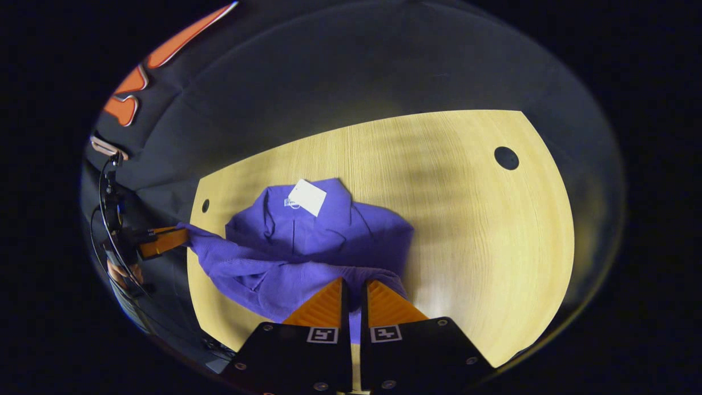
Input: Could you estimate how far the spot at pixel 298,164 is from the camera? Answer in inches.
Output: Roughly 15.6 inches from the viewpoint.
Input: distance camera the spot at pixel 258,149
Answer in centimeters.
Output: About 43.6 centimeters.
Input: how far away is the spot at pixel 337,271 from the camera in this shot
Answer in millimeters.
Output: The camera is 144 millimeters from the spot at pixel 337,271.
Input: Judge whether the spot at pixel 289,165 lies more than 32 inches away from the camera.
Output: nope
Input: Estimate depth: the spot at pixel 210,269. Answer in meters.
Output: Roughly 0.170 meters from the viewpoint.
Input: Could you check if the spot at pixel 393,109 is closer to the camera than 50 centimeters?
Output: yep
